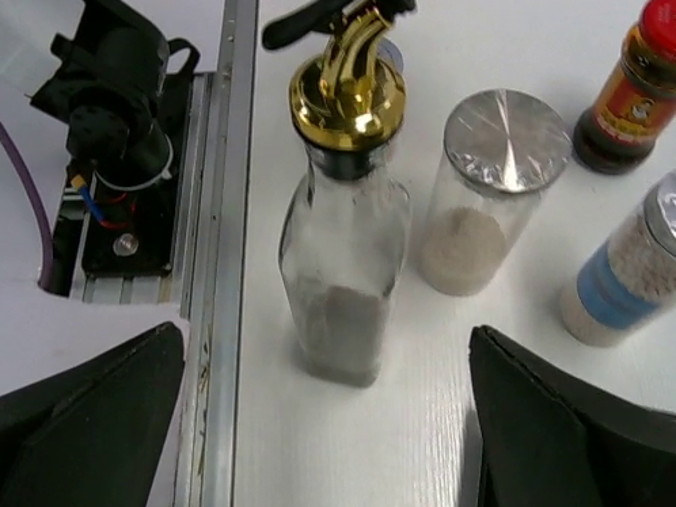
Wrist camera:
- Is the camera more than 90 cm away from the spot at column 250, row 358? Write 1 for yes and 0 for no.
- 0
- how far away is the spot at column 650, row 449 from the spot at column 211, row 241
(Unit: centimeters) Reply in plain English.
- Between the spot at column 211, row 241 and the spot at column 650, row 449, the distance is 40.7 cm.
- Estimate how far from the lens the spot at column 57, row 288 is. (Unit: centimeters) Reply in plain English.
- The depth at the spot at column 57, row 288 is 42.1 cm.
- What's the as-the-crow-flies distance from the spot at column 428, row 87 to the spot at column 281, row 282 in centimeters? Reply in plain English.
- The spot at column 281, row 282 lies at a distance from the spot at column 428, row 87 of about 23.8 cm.
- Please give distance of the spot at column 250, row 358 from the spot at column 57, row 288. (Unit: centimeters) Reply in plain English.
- The direct distance between the spot at column 250, row 358 and the spot at column 57, row 288 works out to 16.7 cm.
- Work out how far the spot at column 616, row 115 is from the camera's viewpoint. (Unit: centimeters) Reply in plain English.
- Looking through the camera, the spot at column 616, row 115 is about 40.8 cm away.
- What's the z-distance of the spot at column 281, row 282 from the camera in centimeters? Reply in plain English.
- The spot at column 281, row 282 is at a depth of 42.1 cm.
